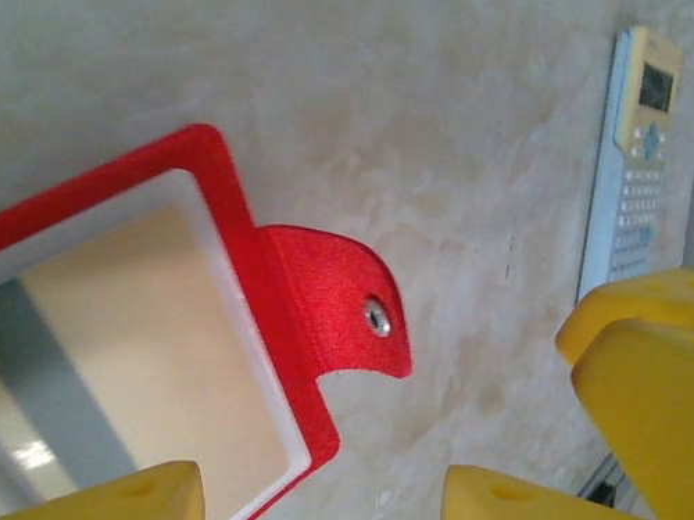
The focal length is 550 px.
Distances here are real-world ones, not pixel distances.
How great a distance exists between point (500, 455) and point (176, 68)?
260 mm

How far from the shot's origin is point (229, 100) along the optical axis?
0.142 meters

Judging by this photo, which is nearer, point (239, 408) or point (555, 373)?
point (239, 408)

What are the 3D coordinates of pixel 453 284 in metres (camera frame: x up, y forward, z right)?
(-0.011, 0.235, 0.045)

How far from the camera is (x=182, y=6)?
0.129 meters

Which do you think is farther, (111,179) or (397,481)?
(397,481)

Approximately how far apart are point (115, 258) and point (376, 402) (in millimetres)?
122

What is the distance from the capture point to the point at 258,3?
144 mm

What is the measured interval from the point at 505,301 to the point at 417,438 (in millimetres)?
84

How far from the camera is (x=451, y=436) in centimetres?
25.6

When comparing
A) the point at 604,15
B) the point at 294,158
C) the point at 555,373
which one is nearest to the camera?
the point at 294,158

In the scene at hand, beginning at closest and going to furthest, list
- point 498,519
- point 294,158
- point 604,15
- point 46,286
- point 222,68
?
point 498,519 → point 46,286 → point 222,68 → point 294,158 → point 604,15

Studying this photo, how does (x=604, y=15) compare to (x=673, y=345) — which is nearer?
(x=673, y=345)

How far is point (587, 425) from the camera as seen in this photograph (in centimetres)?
39.9

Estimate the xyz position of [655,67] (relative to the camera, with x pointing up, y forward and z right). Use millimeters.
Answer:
(111, 328, 178)

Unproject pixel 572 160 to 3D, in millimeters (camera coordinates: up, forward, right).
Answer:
(53, 302, 121)

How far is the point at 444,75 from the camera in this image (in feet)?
0.680

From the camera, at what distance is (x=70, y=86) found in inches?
4.47

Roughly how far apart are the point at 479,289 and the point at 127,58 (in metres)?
0.180

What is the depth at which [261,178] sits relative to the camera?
154 millimetres

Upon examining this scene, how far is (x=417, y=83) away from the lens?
0.644 feet

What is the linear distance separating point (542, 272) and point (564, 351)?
196 millimetres
